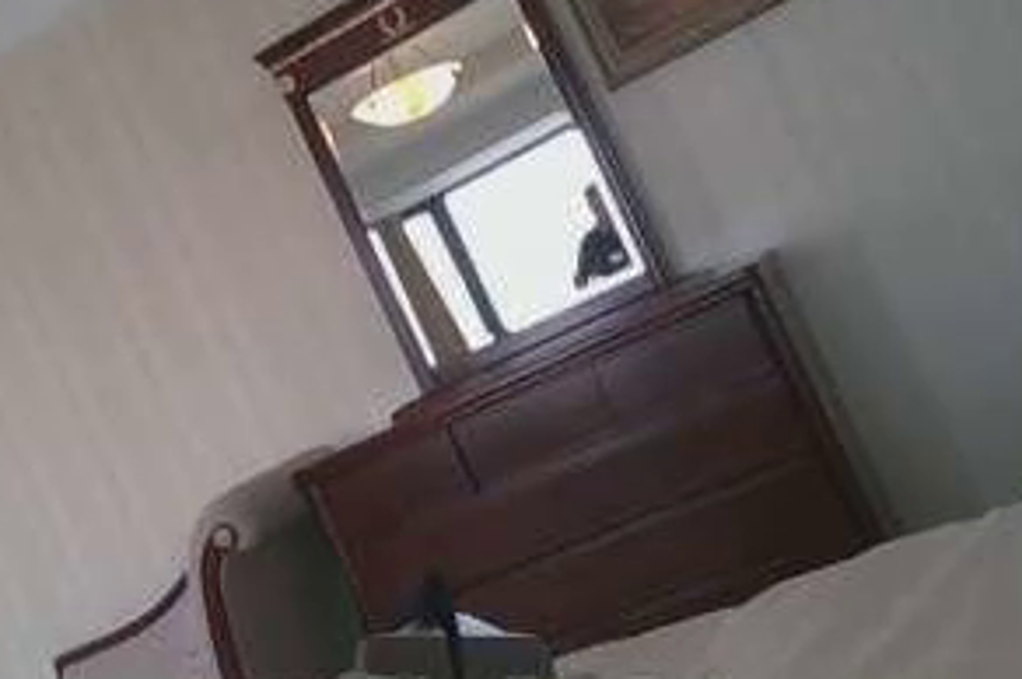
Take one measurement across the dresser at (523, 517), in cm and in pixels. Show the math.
Real size ≈ 112.8 cm
Edge pixels: (355, 588), (814, 396)
Apparent size = √((814 − 355)² + (588 − 396)²) = 498 px
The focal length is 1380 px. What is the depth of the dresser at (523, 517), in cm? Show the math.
Distance = focal length × real size ÷ apparent size = 1380 × 112.8 ÷ 498 = 312.6 cm
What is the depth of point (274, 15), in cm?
362.7
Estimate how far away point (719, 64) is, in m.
3.276
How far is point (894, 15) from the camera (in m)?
3.135
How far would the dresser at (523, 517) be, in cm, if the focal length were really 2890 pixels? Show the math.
Distance = focal length × real size ÷ apparent size = 2890 × 112.8 ÷ 498 = 654.6 cm
